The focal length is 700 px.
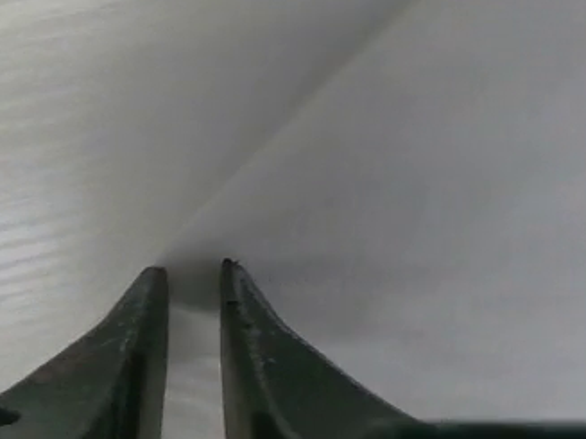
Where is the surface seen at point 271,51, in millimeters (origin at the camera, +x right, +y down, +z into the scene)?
(-4, -33, 135)

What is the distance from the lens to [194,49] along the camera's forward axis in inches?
5.19

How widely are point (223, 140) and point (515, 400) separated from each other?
9.6cm

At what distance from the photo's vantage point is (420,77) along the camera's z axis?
0.142 metres

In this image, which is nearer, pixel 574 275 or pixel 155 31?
pixel 155 31

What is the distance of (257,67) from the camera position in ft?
0.444

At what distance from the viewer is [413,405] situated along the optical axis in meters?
0.172

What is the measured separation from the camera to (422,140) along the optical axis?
0.147m

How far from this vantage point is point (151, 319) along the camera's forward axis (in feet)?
0.377

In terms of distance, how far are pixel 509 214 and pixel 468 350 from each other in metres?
0.034

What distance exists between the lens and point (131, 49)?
0.426 ft

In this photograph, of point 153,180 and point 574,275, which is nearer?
point 153,180

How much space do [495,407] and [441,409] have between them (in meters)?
0.013

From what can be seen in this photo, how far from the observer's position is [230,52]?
0.438ft

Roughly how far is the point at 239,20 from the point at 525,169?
6.8 cm

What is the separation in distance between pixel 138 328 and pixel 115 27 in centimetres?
5.8

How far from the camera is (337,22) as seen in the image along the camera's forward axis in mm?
135

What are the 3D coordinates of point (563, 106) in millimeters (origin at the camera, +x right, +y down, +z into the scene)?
(55, -23, 149)

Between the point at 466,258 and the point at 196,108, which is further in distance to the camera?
the point at 466,258

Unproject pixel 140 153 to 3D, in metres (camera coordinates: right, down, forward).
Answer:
(-0.030, -0.013, 0.138)

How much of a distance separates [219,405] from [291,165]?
0.059 meters
